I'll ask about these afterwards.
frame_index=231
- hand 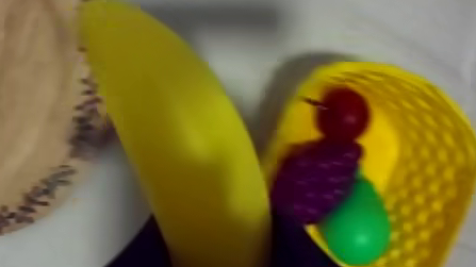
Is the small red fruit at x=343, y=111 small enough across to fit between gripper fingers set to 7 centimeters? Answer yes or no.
yes
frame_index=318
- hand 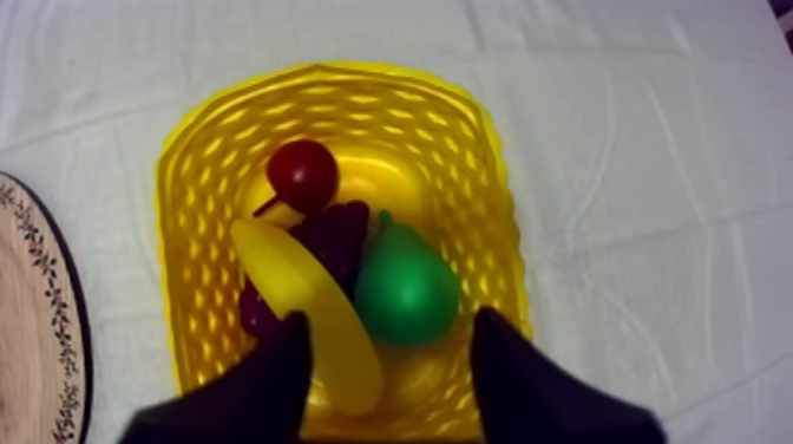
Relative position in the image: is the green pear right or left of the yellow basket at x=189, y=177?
right
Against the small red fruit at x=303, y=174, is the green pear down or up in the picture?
down
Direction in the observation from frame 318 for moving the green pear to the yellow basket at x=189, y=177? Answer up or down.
up
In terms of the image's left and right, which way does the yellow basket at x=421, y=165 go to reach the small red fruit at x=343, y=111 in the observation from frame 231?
left
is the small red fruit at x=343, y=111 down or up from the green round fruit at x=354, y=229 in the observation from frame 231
up
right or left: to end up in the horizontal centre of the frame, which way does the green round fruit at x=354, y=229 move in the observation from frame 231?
left
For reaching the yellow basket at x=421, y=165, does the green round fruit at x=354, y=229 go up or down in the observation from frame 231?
up
